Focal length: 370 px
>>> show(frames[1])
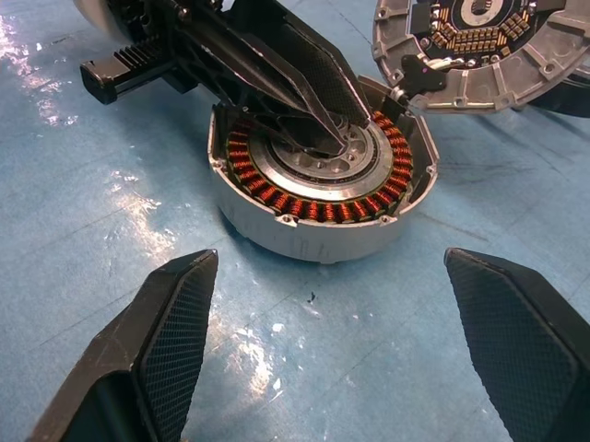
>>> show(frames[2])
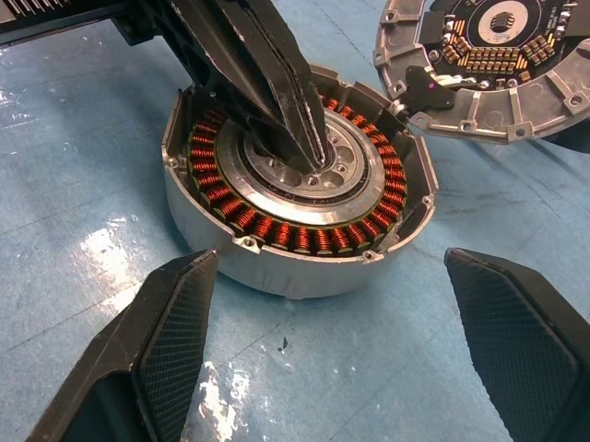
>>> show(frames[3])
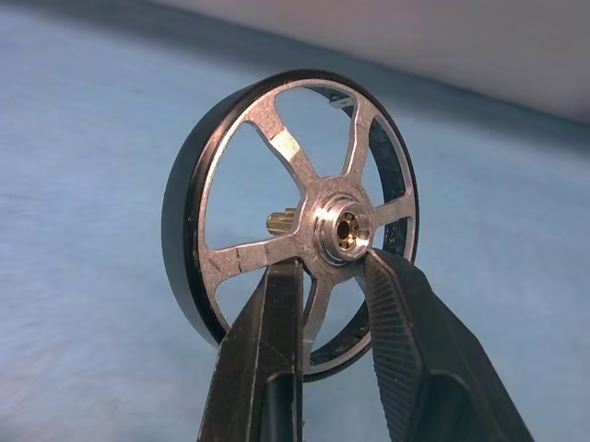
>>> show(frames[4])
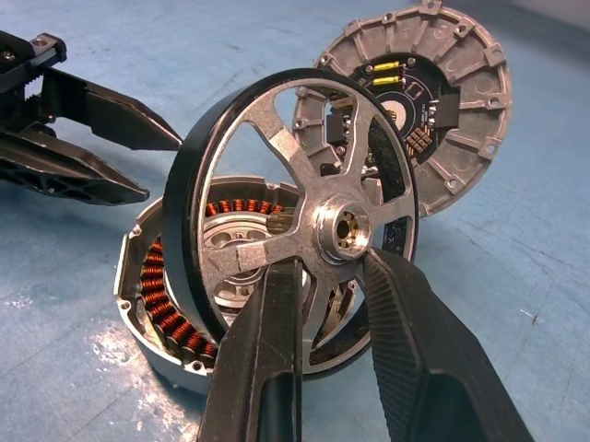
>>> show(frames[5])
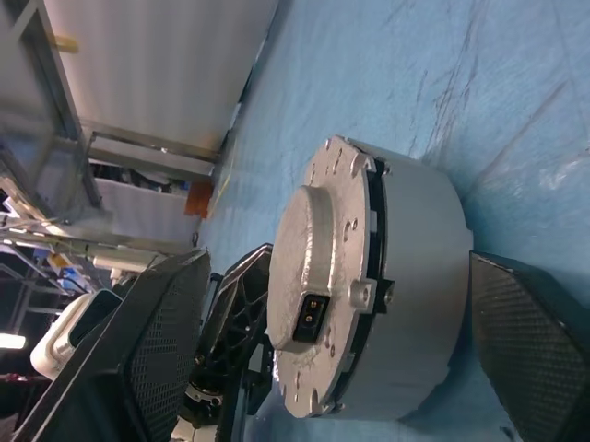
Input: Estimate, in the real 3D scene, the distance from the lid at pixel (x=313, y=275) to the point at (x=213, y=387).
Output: 11.2 cm.
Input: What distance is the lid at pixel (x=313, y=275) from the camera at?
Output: 10.0 cm.
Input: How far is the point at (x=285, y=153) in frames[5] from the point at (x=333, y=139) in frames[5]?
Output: 23.5 cm.
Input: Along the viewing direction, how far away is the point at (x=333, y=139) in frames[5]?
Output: 12.5 cm.
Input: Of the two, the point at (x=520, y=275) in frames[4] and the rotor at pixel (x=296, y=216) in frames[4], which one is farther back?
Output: The point at (x=520, y=275) in frames[4].
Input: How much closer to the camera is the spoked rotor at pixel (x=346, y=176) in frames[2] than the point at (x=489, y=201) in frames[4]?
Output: 10.5 cm.
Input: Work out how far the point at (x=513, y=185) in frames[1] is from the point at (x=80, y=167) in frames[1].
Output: 21.5 cm.
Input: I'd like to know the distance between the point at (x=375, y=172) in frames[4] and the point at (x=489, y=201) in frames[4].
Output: 13.3 cm.
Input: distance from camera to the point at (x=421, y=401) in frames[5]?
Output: 9.9 cm.
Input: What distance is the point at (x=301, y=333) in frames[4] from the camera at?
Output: 6.8 cm.
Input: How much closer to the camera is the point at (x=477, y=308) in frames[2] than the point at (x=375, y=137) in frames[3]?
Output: 3.1 cm.
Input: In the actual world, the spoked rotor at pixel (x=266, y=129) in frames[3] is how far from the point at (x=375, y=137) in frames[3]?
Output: 4.1 cm.
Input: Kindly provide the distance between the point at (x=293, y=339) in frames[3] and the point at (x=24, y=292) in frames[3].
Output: 17.3 cm.
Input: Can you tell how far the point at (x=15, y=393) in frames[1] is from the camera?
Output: 11.7 cm.
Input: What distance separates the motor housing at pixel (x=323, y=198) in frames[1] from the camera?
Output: 13.5 cm.
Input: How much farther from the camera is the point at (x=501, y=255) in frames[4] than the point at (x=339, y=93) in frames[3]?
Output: 9.8 cm.
